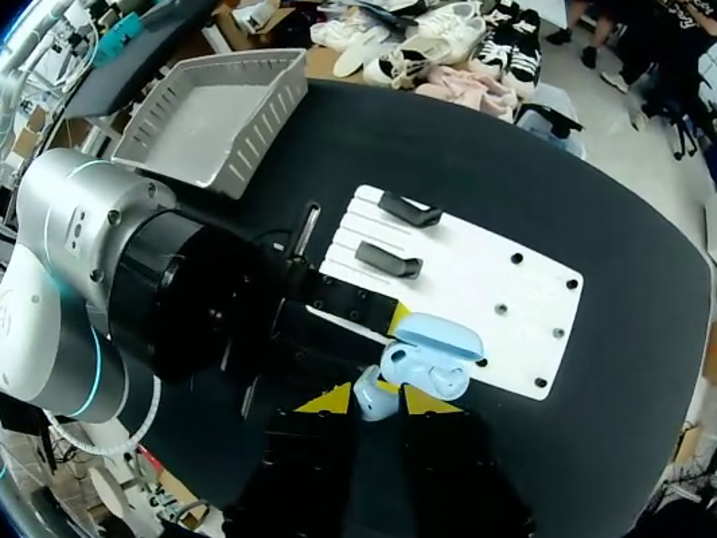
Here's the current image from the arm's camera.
distance from the surface at (599, 366) to the open case @ (433, 359) is roughly 29 centimetres
The camera is separated from the open case @ (433, 359) by 14 centimetres.
Relative to the camera, the surface at (585, 392) sits at a depth of 24 centimetres.
Relative to the camera, the surface at (280, 198) sits at a depth of 35 centimetres.
The front-to-back separation from the surface at (280, 221) back to the surface at (363, 75) is 29 centimetres.
Of the surface at (320, 223) and the surface at (215, 140), the one with the larger depth is the surface at (215, 140).
Along the camera's viewing axis, the surface at (599, 366) is 25 centimetres out.
